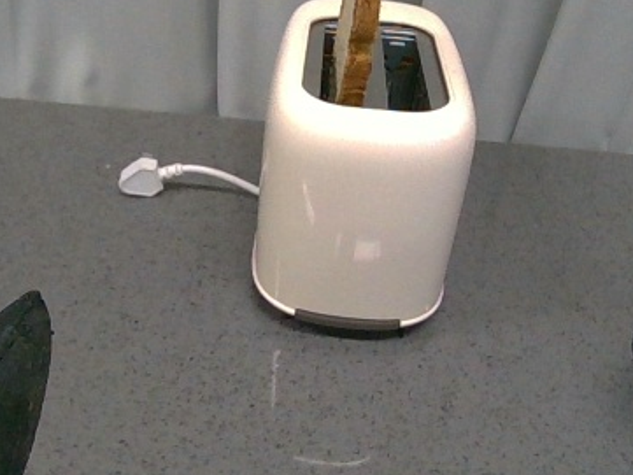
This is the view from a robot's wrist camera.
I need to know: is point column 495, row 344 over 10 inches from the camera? yes
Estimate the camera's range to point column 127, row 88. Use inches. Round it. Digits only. 29
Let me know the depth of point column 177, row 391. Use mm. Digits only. 441
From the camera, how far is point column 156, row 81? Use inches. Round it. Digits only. 28
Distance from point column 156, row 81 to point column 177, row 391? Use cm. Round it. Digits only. 39
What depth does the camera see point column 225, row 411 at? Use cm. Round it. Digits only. 43
